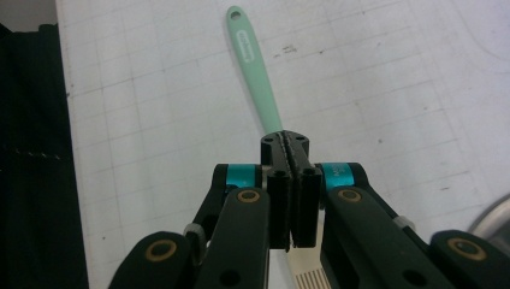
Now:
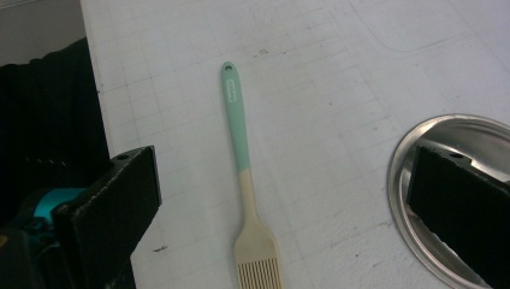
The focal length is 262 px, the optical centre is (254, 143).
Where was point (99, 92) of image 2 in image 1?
[68, 95]
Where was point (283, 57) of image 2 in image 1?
[318, 59]
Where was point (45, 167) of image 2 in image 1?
[38, 158]
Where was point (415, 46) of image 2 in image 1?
out of view
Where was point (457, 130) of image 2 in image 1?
out of view
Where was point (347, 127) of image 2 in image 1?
[400, 181]
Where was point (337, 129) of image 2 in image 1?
[385, 183]
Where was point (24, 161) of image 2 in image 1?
[13, 153]
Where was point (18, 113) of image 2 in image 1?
[12, 91]
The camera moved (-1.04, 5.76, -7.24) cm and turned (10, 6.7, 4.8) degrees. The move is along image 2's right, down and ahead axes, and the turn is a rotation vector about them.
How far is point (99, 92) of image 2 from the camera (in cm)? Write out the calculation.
Same point in image 1: (68, 95)
Lens distortion: small
Corrected for the turn = (68, 95) rotated by (-10, -6.7, -4.8) degrees = (18, 157)
Shift in x = 18 - 99 = -81 px
Pixels from centre = 18 - 254 = -236 px
Depth = (focal length * move right - pixels from centre * move ahead) / shift = (262 * (-1.04) - (-236) * (-7.24)) / (-81) = (-272.48 - 1708.64) / (-81) = -1981.12 / (-81) = 24.5 cm
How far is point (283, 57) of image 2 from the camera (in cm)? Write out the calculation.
Same point in image 1: (318, 59)
Lens distortion: small
Corrected for the turn = (318, 59) rotated by (-10, -6.7, -4.8) degrees = (279, 105)
Shift in y = 105 - 57 = 48 px
Pixels from centre = 105 - 143 = -38 px
Depth = (focal length * move down - pixels from centre * move ahead) / shift = (262 * 5.76 - (-38) * (-7.24)) / 48 = (1509.12 - 275.12) / 48 = 1234 / 48 = 25.7 cm
